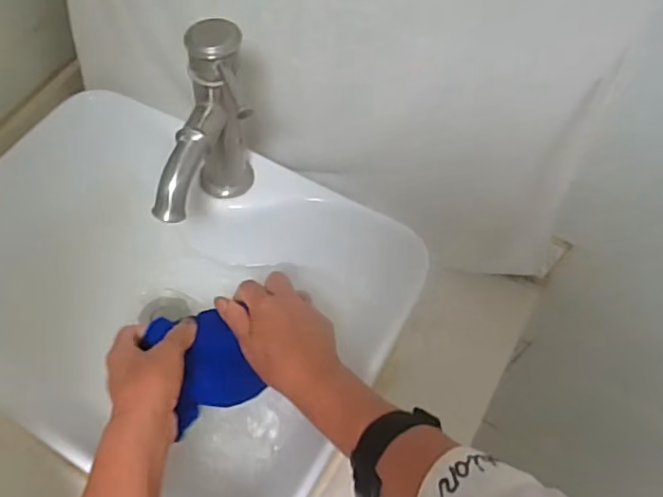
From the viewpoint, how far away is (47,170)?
58.3cm

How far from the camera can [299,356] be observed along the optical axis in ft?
1.560

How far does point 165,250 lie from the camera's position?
670 millimetres

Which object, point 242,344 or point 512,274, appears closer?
point 242,344

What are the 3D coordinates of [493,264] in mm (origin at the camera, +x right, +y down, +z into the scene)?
(185, 20, 732)

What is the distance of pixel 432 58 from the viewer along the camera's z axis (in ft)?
1.941

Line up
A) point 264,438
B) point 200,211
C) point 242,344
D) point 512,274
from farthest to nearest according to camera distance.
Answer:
1. point 512,274
2. point 200,211
3. point 264,438
4. point 242,344

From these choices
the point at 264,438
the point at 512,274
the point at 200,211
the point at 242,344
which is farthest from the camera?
the point at 512,274

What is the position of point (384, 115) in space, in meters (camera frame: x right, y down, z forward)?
(0.051, -0.139, 0.642)

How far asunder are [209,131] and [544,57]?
0.291 meters

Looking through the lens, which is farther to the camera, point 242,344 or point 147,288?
point 147,288

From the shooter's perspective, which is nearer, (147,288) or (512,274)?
(147,288)

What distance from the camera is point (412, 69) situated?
1.984 ft

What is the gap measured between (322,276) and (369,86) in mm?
207

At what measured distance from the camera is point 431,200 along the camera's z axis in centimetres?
70.4

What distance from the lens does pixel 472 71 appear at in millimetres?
584

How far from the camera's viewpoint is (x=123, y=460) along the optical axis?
35.8 centimetres

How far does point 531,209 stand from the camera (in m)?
0.663

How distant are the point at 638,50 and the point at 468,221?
0.246m

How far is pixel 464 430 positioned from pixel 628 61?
382 mm

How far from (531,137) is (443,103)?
8.7 centimetres

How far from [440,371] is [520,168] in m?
0.231

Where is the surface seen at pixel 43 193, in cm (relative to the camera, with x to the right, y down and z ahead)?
(-30.6, -5.9, 58.1)
